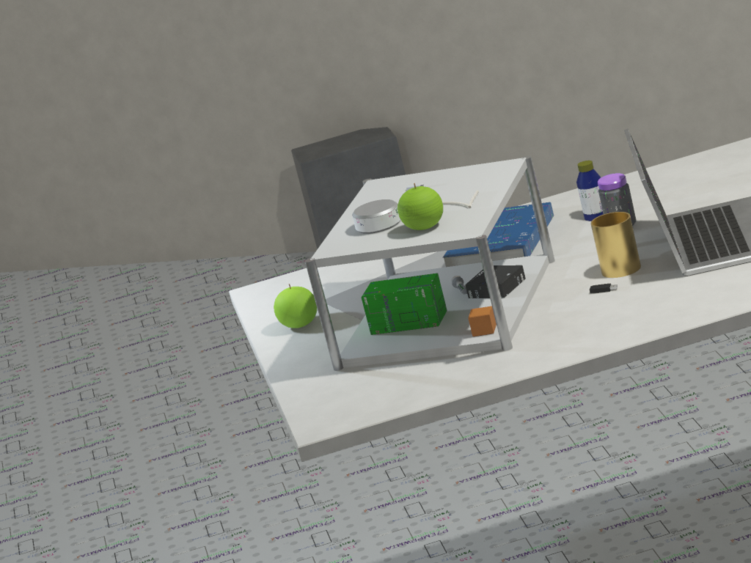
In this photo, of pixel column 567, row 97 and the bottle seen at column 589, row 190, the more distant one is pixel column 567, row 97.
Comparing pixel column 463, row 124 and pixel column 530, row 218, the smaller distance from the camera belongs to pixel column 530, row 218.
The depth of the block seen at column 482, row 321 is 4.2 m.
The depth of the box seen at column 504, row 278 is 4.4 m.
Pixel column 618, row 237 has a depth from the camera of 4.4 m.
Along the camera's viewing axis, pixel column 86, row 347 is 7.5 m out.
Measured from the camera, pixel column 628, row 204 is 4.6 m away.
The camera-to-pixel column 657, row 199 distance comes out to 4.5 m.
